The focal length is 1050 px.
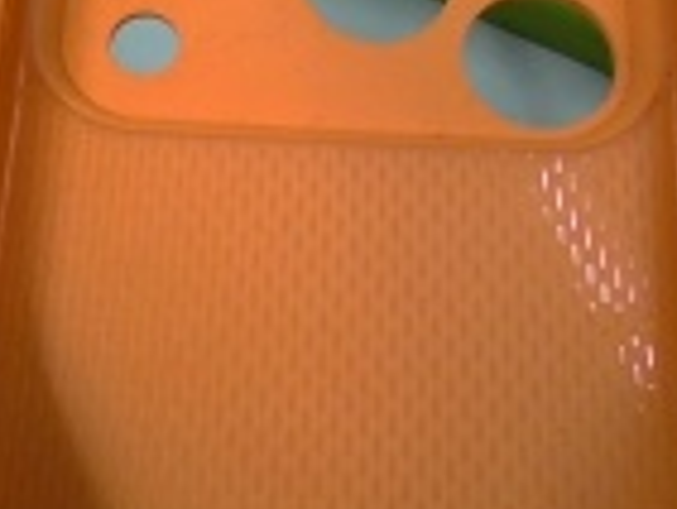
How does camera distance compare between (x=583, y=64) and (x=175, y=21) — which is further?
(x=583, y=64)

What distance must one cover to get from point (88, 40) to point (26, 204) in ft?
0.059

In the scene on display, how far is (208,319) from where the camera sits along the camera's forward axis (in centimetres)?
9.1

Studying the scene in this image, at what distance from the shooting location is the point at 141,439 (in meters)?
0.087

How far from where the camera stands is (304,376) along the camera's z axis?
0.295 ft

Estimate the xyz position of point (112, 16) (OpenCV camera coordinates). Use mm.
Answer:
(-22, -23, 100)

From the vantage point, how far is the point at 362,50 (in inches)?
4.00

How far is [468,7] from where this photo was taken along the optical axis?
10.4 centimetres

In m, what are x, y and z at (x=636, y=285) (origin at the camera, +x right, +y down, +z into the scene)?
(0.026, 0.003, 0.095)

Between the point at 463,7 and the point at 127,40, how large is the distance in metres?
0.033

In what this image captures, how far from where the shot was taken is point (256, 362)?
0.090 m

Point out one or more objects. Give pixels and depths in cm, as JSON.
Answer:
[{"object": "orange case", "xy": [343, 314], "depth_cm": 9.2}]

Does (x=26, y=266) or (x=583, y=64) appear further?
(x=583, y=64)

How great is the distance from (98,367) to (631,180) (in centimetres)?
5.1

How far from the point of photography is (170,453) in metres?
0.087

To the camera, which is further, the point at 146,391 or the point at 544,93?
the point at 544,93

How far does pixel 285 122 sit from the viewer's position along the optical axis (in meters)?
0.098
